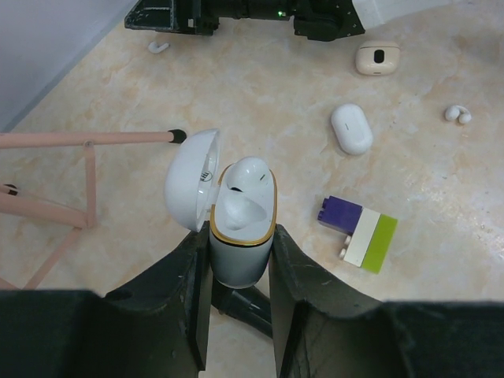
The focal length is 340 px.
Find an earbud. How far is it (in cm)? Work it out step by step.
Location: (455, 112)
Edges: (446, 110), (471, 117)
Span in pixels = sqrt((471 - 446)^2 + (117 - 110)^2) = 26 px
Physical span ≈ 2.9 cm
Depth = focal length * physical span / span in pixels = 340 * 2.9 / 26 = 37.9 cm
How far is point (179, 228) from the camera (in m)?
0.453
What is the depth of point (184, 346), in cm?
7.4
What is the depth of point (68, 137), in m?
0.328
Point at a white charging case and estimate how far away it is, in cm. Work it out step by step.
Location: (235, 200)
Edges: (184, 141), (268, 259)
Span in pixels = sqrt((268 - 184)^2 + (259 - 141)^2) = 145 px
Physical span ≈ 5.1 cm
Depth = focal length * physical span / span in pixels = 340 * 5.1 / 145 = 12.0 cm
